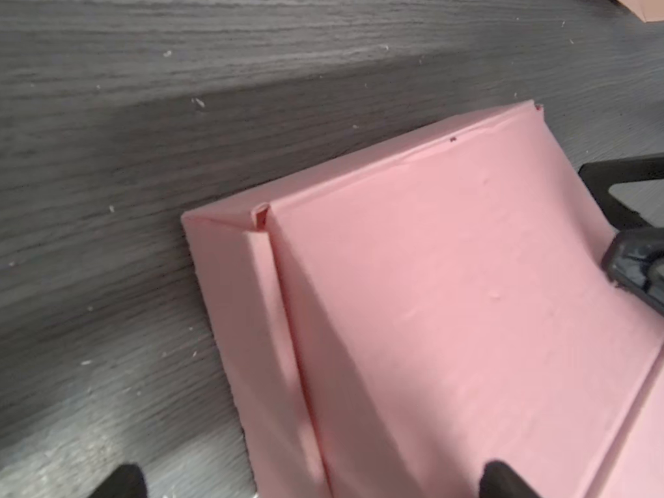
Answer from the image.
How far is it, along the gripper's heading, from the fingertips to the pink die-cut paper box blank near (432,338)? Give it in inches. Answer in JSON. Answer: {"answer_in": 0.9}
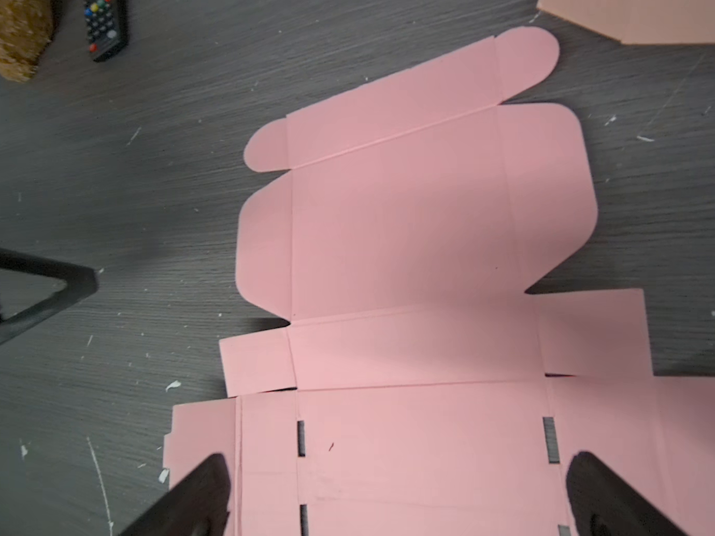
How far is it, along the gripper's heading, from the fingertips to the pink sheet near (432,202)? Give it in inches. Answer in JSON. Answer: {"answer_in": 5.4}
